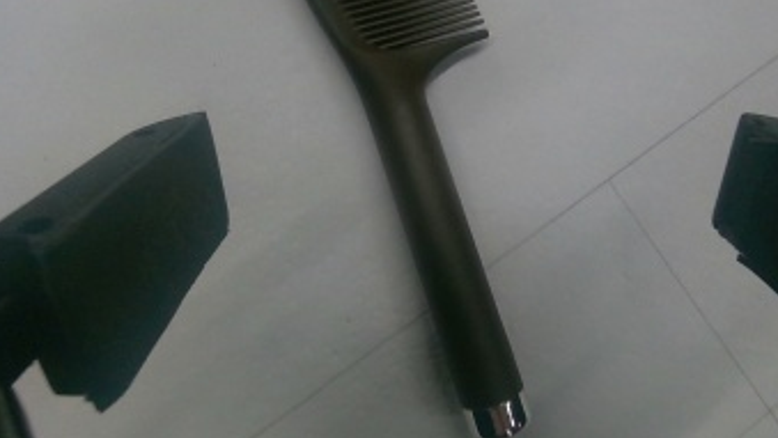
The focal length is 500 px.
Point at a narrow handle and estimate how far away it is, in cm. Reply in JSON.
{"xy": [430, 205], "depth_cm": 14.5}
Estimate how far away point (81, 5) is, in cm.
15.2
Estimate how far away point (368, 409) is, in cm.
15.0
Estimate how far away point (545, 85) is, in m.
0.163
